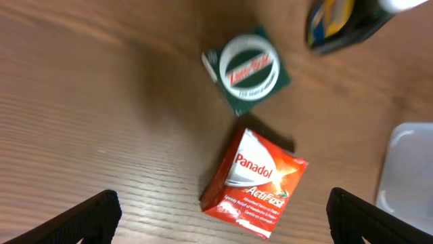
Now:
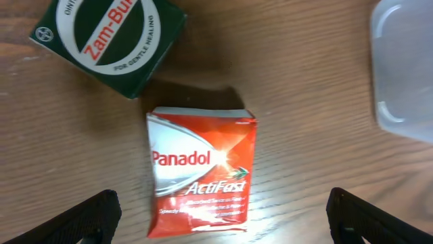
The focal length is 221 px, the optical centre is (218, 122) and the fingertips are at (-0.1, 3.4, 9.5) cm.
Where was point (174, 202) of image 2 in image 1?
[236, 194]
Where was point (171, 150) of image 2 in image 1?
[251, 158]
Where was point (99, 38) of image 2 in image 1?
[239, 73]
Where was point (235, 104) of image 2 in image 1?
[289, 148]
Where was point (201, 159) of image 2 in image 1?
[265, 173]
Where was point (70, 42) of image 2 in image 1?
[223, 67]
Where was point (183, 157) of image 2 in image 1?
[255, 166]
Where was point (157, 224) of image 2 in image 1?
[218, 204]
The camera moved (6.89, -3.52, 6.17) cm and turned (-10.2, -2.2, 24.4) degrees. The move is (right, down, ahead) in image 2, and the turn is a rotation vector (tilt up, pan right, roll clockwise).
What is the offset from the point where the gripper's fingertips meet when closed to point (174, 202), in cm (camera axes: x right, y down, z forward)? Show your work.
Same point in image 1: (236, 194)
Lens distortion: small
Without the rotation = (236, 194) rotated by (10.2, 2.2, -24.4) degrees = (263, 139)
Shift in x = 263 - 174 = 89 px
Pixels from centre = 263 - 218 = 45 px
Depth = (focal length * move right - pixels from centre * move ahead) / shift = (221 * 6.89 - 45 * 6.17) / 89 = (1522.69 - 277.65) / 89 = 1245.04 / 89 = 14.0 cm
Right of the camera = (x - centre x) * depth / focal length = (174 - 218) * 14.0 / 221 = -2.8 cm
Down from the camera = (y - centre y) * depth / focal length = (202 - 122) * 14.0 / 221 = 5.1 cm
From the fingertips = (right, down, depth) - fingertips = (-2.8, 5.1, 14.0) - (-0.1, 3.4, 9.5) = (-2.7, 1.7, 4.5) cm
Between the fingers? no
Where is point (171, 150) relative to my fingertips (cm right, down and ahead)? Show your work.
Same point in image 1: (251, 158)
Lens distortion: small
Without the rotation = (251, 158) rotated by (10.2, 2.2, -24.4) degrees = (263, 101)
Shift in x = 263 - 171 = 92 px
Pixels from centre = 263 - 218 = 45 px
Depth = (focal length * move right - pixels from centre * move ahead) / shift = (221 * 6.89 - 45 * 6.17) / 92 = (1522.69 - 277.65) / 92 = 1245.04 / 92 = 13.5 cm
Right of the camera = (x - centre x) * depth / focal length = (171 - 218) * 13.5 / 221 = -2.9 cm
Down from the camera = (y - centre y) * depth / focal length = (150 - 122) * 13.5 / 221 = 1.7 cm
From the fingertips = (right, down, depth) - fingertips = (-2.9, 1.7, 13.5) - (-0.1, 3.4, 9.5) = (-2.8, -1.7, 4.0) cm
Between the fingers? no
